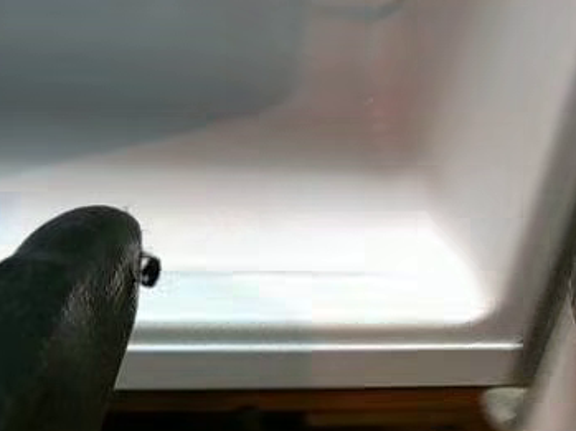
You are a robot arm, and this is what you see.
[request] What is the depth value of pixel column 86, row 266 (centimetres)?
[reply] 7.8 cm.
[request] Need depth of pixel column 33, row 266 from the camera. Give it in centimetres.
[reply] 7.6 cm.
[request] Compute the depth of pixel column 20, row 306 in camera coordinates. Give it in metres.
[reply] 0.069 m.
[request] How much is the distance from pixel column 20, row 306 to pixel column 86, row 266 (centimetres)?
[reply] 1.1 cm.
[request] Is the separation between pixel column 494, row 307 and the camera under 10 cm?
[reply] No.
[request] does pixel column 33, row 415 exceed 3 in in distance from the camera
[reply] No.
